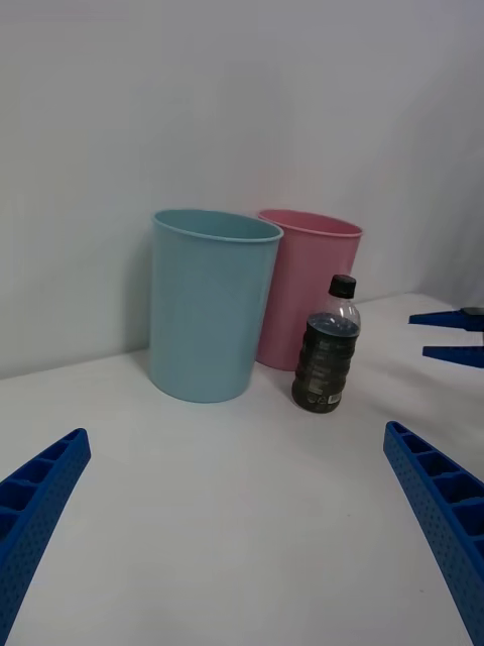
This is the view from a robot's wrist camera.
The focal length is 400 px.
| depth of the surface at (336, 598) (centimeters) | 29 |
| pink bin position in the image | (303, 284) |
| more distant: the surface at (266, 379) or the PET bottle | surface at (266, 379) |
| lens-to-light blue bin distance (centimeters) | 44 |
